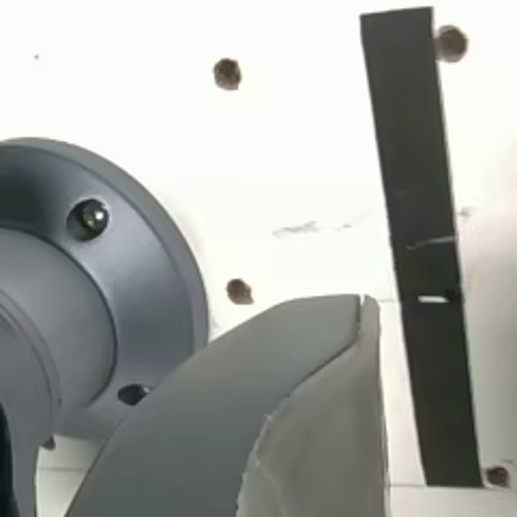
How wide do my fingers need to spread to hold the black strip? About 0.019 m
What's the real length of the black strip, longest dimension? About 0.149 m
